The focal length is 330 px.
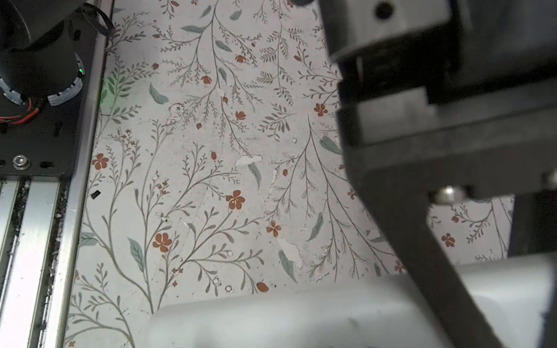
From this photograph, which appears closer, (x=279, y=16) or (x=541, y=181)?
(x=541, y=181)

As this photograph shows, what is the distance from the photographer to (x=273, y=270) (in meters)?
0.308

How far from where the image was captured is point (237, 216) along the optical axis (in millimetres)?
322

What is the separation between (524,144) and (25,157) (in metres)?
0.334

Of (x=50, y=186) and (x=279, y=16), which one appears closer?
(x=50, y=186)

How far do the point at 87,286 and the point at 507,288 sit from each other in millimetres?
277

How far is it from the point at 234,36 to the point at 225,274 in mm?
286

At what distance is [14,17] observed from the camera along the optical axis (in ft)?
0.698

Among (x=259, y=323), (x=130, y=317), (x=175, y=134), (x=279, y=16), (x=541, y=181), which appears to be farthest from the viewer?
(x=279, y=16)

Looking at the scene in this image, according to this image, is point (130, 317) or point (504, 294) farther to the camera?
point (130, 317)

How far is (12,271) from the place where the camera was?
25.0cm

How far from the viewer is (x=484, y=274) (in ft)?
0.300

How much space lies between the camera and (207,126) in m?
0.357

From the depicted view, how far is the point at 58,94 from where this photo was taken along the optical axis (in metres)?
0.306

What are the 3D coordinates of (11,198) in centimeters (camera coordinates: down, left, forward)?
(1.9, 22.1, 27.1)

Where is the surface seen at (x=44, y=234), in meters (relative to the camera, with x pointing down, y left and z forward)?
(0.046, 0.190, 0.267)

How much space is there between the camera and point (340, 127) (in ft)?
0.251

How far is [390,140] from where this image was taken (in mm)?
71

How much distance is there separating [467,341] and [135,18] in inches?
17.25

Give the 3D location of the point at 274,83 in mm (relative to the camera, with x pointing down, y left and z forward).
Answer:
(-104, 6, 414)

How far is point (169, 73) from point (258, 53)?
119mm

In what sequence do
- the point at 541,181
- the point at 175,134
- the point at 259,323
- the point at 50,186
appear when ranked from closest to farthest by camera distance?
the point at 541,181 < the point at 259,323 < the point at 50,186 < the point at 175,134
